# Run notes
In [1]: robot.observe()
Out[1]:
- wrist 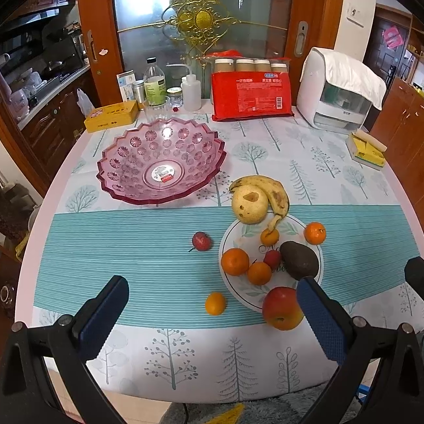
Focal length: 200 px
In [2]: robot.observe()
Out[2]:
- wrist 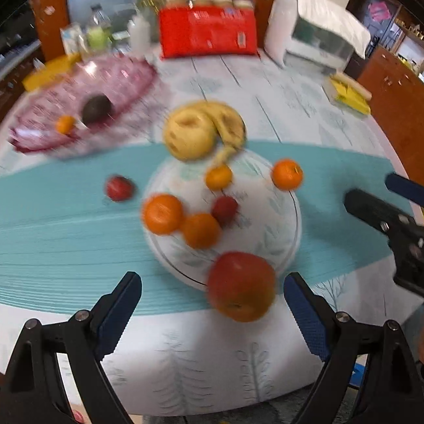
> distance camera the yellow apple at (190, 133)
21.7cm.
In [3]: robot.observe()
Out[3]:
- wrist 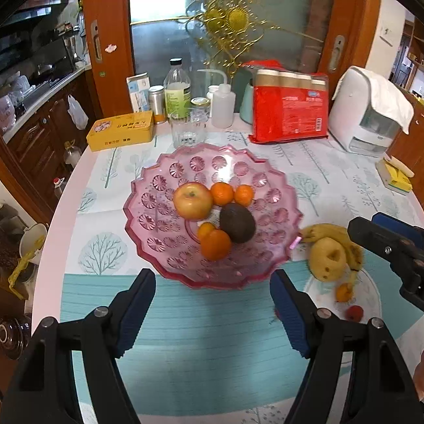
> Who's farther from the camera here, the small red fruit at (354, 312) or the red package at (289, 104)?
The red package.
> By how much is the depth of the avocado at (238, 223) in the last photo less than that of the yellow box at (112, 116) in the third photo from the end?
24.3cm.
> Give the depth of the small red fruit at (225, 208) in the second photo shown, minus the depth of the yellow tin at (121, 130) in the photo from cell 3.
-22.9cm.
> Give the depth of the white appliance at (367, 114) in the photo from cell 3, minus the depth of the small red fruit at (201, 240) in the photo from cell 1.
6.2cm.
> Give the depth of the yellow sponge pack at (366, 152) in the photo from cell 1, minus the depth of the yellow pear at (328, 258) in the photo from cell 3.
19.4cm.
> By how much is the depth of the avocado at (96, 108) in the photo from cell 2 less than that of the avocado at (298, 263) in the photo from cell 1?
6.8cm.
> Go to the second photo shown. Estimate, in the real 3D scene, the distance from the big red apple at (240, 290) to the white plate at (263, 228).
10.7cm.
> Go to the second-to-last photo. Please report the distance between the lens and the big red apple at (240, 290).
15.3cm.
